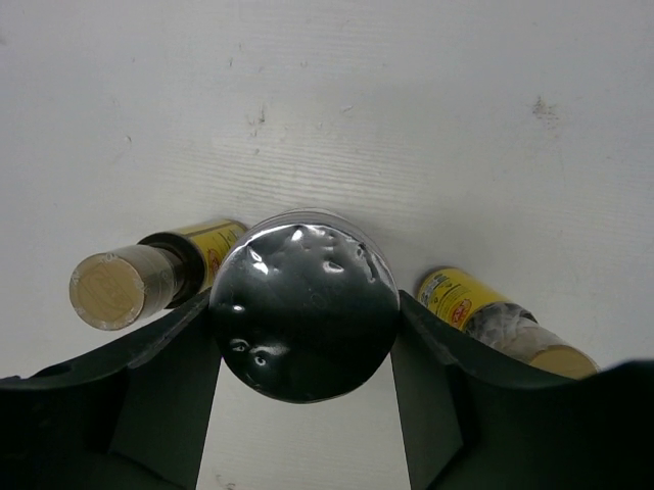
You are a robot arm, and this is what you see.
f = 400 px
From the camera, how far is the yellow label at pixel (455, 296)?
21.4 cm.
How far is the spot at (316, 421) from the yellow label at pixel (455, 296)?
15.0 cm.
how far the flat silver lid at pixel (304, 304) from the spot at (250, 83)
20.8 cm.
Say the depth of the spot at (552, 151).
27.0 cm.
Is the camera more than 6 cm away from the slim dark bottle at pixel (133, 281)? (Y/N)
Y.
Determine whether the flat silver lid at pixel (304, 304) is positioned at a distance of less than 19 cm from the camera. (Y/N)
Y.
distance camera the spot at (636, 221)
27.2 cm.
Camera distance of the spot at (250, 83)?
27.3 cm.
